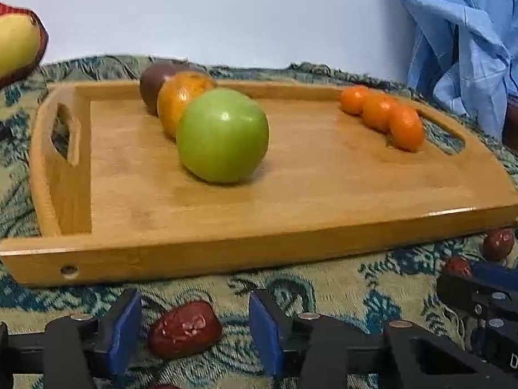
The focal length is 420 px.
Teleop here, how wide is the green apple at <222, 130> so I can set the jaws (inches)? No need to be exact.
2
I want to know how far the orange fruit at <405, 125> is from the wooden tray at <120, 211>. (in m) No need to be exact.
0.26
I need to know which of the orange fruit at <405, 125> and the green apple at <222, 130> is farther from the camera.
orange fruit
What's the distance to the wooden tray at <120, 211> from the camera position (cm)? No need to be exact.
24
